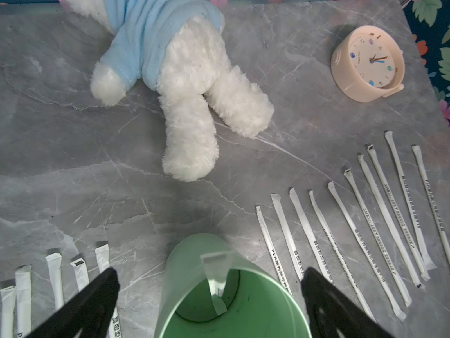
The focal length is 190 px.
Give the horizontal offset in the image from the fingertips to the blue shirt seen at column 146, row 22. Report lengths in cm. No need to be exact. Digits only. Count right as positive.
-7

